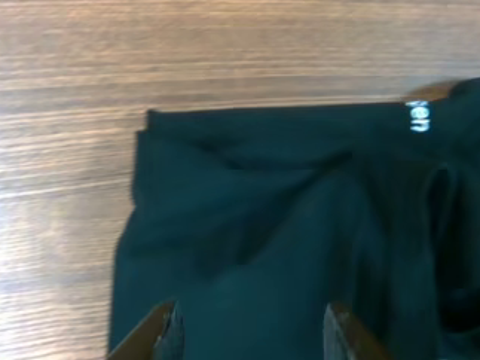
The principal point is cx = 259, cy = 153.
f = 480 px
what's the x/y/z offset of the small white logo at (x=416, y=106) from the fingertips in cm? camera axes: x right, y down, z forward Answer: (9.9, -6.3, 20.3)
